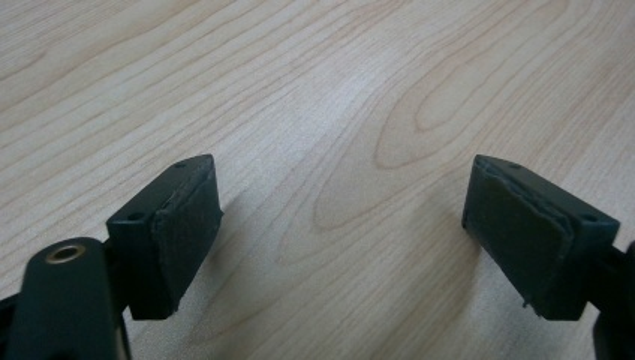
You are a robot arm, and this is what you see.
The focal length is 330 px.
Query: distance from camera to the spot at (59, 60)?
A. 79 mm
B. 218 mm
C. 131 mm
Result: C
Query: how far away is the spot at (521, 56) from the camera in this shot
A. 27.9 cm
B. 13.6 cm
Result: B
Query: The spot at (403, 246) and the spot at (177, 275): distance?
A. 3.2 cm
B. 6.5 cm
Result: B
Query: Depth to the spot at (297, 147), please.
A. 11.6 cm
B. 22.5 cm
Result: A
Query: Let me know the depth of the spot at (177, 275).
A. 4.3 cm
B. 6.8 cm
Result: B
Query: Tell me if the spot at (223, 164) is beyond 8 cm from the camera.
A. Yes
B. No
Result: A
